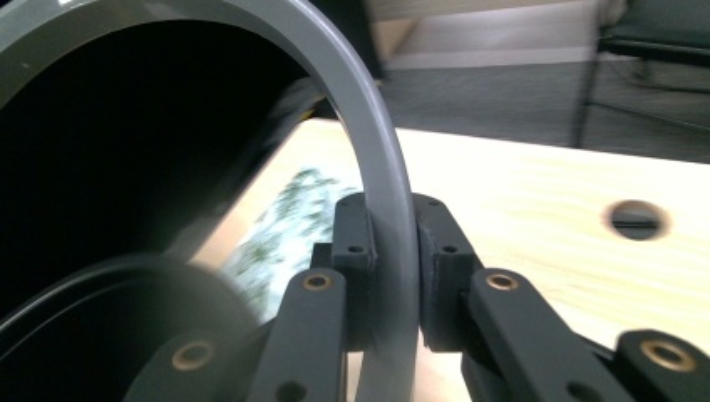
Compute the depth of the point at [280, 223] in camera coordinates.
1) 2.71 m 2) 1.24 m 3) 0.57 m
Answer: 3
depth of the point at [359, 39]
1) 2.82 m 2) 1.49 m
Answer: 2
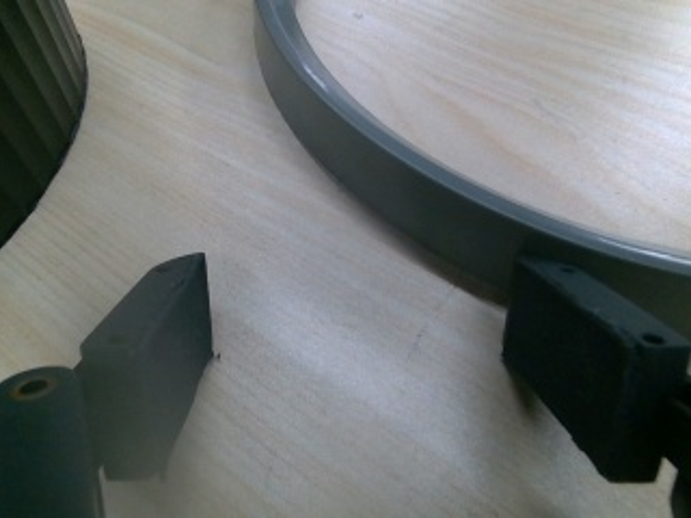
Compute the depth of the point at [59, 285] in camera coordinates.
1) 0.34 m 2) 0.11 m 3) 0.07 m 4) 0.20 m
Answer: 2
depth of the point at [229, 473]
1) 0.09 m 2) 0.17 m
Answer: 1
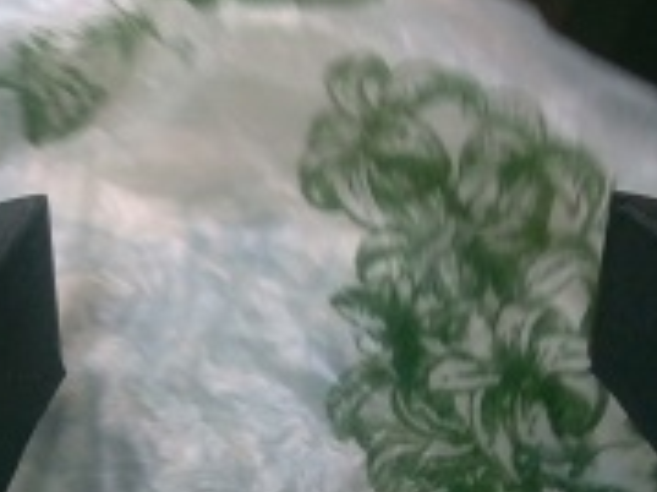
Compute the depth of the green-printed plastic bag near [207, 178] in camera coordinates.
1) 0.21 m 2) 0.12 m 3) 0.07 m
Answer: 2
depth of the point at [93, 291]
1) 0.17 m 2) 0.07 m 3) 0.26 m 4) 0.11 m
Answer: 4
